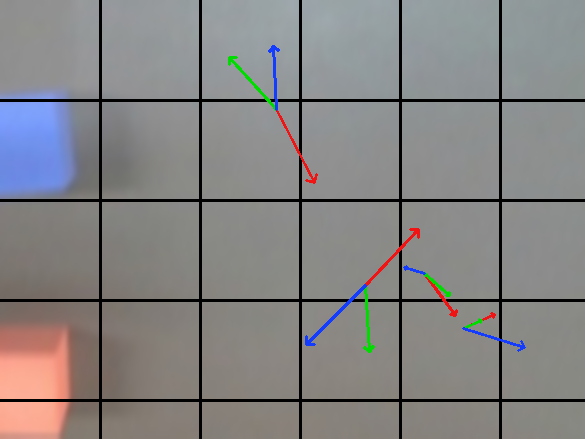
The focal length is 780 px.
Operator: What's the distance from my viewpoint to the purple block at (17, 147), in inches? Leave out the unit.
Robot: 18.2
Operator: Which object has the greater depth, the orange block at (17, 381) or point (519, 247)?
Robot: point (519, 247)
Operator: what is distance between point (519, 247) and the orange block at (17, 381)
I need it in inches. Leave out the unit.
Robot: 14.5
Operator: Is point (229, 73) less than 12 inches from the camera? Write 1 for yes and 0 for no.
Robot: 0
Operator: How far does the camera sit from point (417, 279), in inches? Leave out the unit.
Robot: 23.0
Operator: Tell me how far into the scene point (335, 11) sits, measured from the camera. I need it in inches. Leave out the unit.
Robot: 21.0
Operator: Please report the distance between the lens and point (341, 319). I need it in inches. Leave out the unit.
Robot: 22.9
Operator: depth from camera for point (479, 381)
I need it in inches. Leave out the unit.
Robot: 24.0
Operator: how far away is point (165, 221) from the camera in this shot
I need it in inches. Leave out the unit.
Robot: 21.5
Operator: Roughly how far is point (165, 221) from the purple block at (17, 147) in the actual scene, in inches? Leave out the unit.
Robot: 4.9
